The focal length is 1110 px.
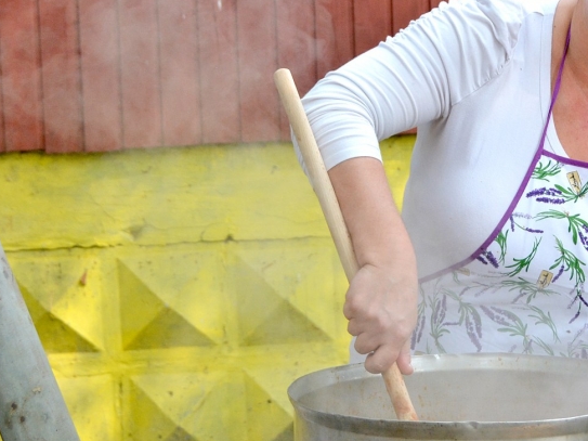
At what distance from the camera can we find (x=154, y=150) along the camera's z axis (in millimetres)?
4124

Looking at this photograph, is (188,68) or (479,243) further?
(188,68)

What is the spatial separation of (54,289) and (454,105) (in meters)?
2.34

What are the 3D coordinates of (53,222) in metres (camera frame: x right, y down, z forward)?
(-0.87, 0.01, 4.13)

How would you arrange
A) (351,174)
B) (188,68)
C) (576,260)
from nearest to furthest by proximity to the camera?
(351,174)
(576,260)
(188,68)

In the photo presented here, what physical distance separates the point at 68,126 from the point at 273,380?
3.91 feet

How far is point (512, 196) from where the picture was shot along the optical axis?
215 centimetres

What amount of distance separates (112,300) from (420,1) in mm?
1586

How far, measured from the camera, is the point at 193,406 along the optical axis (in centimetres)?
420

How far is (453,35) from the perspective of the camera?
2.12 metres

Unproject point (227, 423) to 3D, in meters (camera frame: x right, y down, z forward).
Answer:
(-0.24, 0.76, 4.22)

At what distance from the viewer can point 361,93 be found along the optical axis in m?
1.96

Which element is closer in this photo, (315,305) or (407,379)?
(407,379)

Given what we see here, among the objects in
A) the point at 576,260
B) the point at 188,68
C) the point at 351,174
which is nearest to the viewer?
the point at 351,174

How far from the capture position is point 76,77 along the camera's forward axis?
406cm

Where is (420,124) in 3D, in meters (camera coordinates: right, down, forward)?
(0.25, -0.19, 2.21)

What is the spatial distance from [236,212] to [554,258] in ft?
6.89

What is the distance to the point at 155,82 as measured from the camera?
13.3ft

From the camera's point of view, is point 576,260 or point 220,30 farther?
point 220,30

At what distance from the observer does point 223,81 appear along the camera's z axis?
4078 mm

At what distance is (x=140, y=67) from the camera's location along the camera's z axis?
4.06 meters

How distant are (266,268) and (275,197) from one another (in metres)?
0.26

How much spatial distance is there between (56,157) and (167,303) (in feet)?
2.17
